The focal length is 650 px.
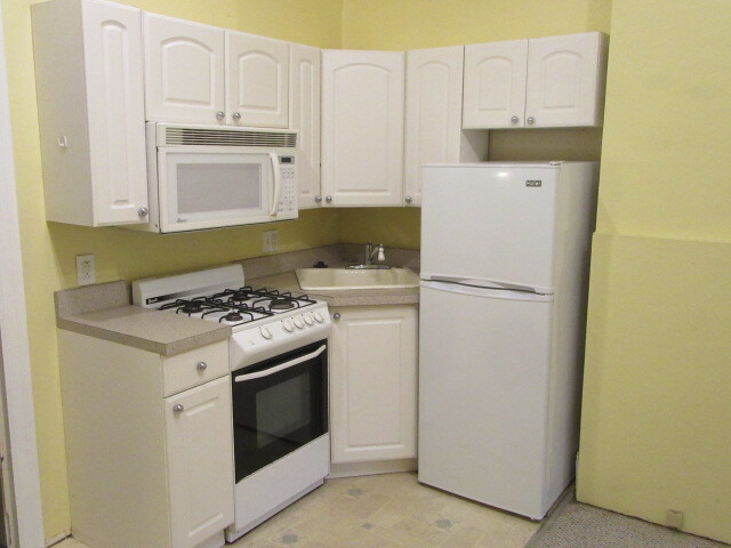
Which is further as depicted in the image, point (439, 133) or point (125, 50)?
point (439, 133)

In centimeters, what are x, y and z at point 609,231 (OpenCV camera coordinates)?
(102, -18, 272)

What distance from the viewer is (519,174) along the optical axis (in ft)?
8.48

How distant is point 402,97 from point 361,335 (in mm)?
1189

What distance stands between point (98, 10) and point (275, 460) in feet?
5.96

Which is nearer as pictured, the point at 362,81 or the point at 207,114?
the point at 207,114

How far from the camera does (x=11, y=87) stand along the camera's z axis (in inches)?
89.4

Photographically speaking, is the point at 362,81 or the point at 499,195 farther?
the point at 362,81

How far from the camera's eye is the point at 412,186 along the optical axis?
10.8 ft

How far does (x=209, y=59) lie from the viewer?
2592 mm

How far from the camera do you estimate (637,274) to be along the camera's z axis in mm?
2656

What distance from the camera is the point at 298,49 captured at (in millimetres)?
3012

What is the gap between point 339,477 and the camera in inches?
124

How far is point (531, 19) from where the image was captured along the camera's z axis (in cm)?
317

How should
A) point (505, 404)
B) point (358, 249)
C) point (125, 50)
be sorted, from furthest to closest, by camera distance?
point (358, 249), point (505, 404), point (125, 50)

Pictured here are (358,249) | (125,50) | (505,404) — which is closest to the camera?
(125,50)

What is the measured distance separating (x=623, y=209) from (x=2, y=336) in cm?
242

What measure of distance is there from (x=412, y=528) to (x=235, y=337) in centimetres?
111

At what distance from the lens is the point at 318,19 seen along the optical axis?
357 centimetres

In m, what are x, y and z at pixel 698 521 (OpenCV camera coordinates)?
(1.35, 1.00, 2.65)

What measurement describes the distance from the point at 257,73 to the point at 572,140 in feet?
4.95

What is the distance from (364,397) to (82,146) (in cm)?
162

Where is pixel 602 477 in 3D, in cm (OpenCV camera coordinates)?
(103, 89, 286)
